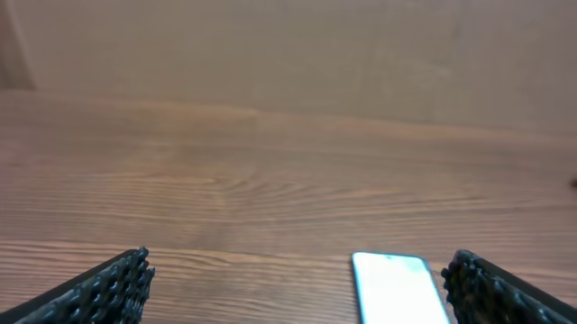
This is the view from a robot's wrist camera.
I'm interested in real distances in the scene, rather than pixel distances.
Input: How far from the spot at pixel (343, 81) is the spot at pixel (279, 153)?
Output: 22.8cm
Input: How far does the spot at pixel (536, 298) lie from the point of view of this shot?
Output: 6.7cm
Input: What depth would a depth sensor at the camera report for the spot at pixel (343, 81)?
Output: 58.6cm
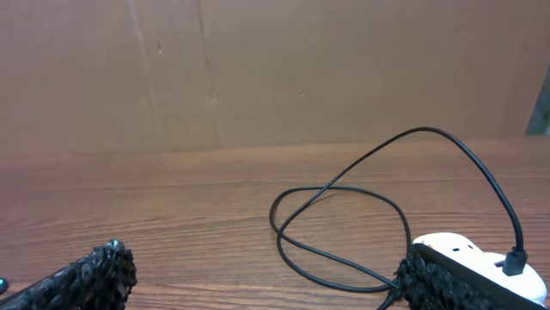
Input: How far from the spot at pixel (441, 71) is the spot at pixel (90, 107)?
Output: 76.3cm
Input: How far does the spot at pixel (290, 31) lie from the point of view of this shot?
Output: 54.3cm
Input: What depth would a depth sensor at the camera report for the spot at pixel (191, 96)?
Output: 61.2cm
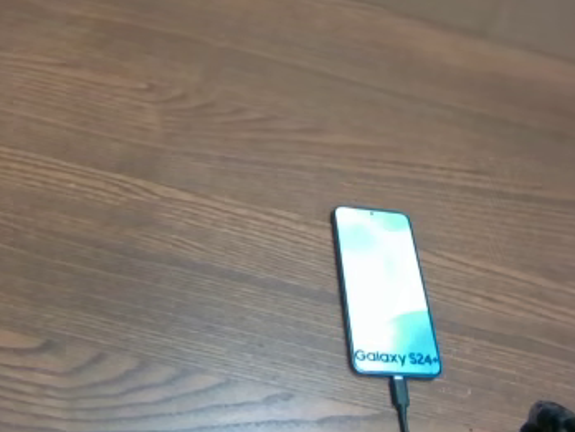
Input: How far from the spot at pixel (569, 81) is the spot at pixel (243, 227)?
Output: 53.0cm
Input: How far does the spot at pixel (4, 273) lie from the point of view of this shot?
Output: 38.0cm
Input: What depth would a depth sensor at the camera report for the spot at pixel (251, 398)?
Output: 38.4cm
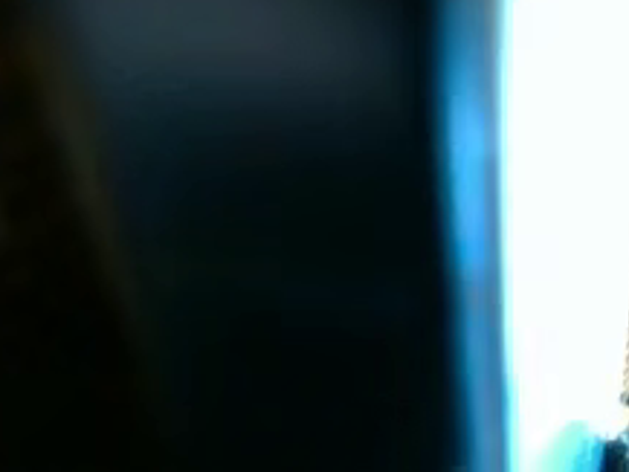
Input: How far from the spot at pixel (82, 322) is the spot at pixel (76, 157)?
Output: 1.1cm
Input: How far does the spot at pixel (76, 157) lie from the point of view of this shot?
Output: 5.5cm
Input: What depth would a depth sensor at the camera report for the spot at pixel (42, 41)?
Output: 5.1cm
